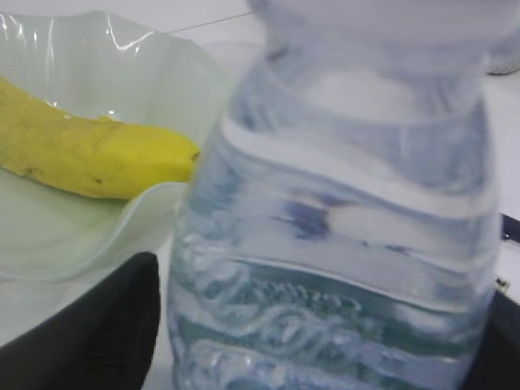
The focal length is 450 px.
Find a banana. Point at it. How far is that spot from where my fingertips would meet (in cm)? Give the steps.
Where the fingertips would meet: at (288, 284), depth ~ 12.0 cm
Banana: at (104, 157), depth ~ 21.2 cm
Ahead = object depth - fingertip depth = 21.2 - 12.0 = 9.2 cm
Right of the fingertips ~ -8.5 cm
Down from the fingertips ~ -3.5 cm
Distance = sqrt(ahead**2 + right**2 + down**2) = sqrt(9.2**2 + (-8.5)**2 + (-3.5)**2) = 13.0 cm
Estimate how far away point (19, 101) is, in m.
0.259
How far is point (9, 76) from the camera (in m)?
0.294
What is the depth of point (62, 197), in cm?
24.6
